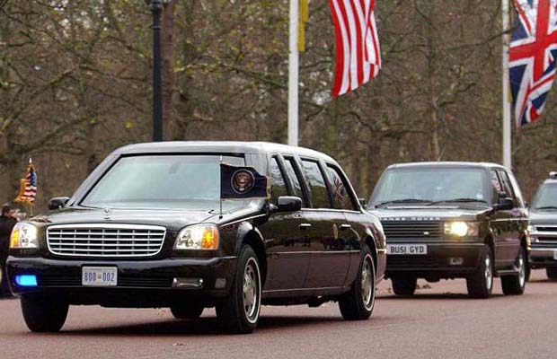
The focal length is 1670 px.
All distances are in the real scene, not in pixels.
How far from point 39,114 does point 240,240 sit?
28.5 meters

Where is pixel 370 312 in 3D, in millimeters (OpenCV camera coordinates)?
(943, 1366, 17062)

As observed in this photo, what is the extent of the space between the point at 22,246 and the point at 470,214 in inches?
377

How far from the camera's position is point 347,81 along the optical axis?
2903cm

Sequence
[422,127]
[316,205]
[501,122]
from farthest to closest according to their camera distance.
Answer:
1. [501,122]
2. [422,127]
3. [316,205]

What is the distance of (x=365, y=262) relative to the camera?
56.1ft

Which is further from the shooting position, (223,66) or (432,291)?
(223,66)

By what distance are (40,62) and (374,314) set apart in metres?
20.7

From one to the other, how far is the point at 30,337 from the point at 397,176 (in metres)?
10.8

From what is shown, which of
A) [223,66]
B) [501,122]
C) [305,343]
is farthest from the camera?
[501,122]

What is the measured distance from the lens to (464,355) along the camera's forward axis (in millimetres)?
11945

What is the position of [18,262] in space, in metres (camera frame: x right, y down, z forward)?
(-2.12, 0.68, 13.58)

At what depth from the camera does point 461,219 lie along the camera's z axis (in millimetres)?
22016

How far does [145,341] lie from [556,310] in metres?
6.85

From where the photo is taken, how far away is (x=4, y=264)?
2620cm

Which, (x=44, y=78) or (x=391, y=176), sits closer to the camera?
(x=391, y=176)

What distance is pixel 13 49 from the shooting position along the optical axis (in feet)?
122

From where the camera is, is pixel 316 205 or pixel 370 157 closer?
pixel 316 205

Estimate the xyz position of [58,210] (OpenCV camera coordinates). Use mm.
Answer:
(-1879, 265, 14258)

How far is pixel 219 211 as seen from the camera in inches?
542

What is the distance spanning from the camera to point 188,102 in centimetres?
3884

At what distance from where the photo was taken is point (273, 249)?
568 inches

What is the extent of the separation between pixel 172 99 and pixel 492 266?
63.5 ft
